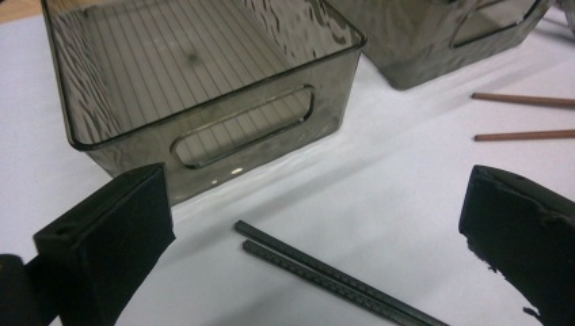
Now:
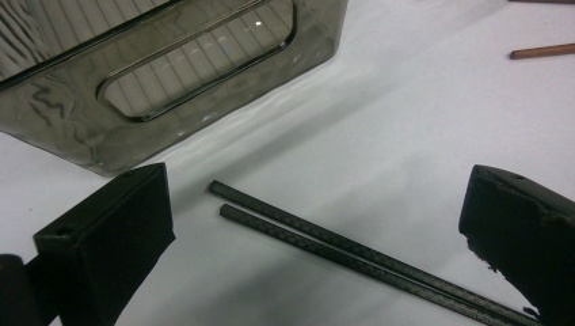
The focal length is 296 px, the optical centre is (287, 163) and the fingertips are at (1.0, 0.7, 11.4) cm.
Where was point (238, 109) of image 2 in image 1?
[260, 166]
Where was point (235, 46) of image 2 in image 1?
[263, 121]
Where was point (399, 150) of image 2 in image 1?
[389, 204]
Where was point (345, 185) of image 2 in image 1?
[345, 230]
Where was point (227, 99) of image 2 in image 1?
[253, 158]
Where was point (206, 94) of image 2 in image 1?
[240, 152]
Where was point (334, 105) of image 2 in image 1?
[337, 167]
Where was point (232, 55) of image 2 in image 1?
[260, 126]
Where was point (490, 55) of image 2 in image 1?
[459, 136]
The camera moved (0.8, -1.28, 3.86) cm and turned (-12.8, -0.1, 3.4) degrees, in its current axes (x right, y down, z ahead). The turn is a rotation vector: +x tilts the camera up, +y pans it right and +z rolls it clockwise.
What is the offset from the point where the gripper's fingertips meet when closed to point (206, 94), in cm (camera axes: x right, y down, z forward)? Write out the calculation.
In image 1: (240, 152)
Lens distortion: small
Corrected for the turn = (240, 152) rotated by (12.8, 0.1, -3.4) degrees = (236, 87)
Parallax in x = 236 - 206 = 30 px
Pixels from centre = 236 - 287 = -51 px
Depth = (focal length * move right - pixels from centre * move ahead) / parallax = (296 * 0.8 - (-51) * 3.86) / 30 = (236.8 - (-196.86)) / 30 = 433.66 / 30 = 14.5 cm
Right of the camera = (x - centre x) * depth / focal length = (206 - 287) * 14.5 / 296 = -4.0 cm
Down from the camera = (y - centre y) * depth / focal length = (94 - 163) * 14.5 / 296 = -3.4 cm
Offset = (right, down, depth) - fingertips = (-4.0, -3.4, 14.5) - (1.0, 0.7, 11.4) = (-5.0, -4.1, 3.1) cm
Would the fingertips close on that exact spot? no
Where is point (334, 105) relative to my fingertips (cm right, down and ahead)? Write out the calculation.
In image 1: (337, 167)
Lens distortion: small
Corrected for the turn = (337, 167) rotated by (12.8, 0.1, -3.4) degrees = (337, 97)
Parallax in y = 97 - 105 = -8 px, too small to triangulate
Depth ~ 16.5 cm
Right of the camera = (x - centre x) * depth / focal length = (334 - 287) * 16.5 / 296 = 2.6 cm
Down from the camera = (y - centre y) * depth / focal length = (105 - 163) * 16.5 / 296 = -3.2 cm
Offset = (right, down, depth) - fingertips = (2.6, -3.2, 16.5) - (1.0, 0.7, 11.4) = (1.6, -3.9, 5.1) cm
Would the fingertips close on that exact spot? no
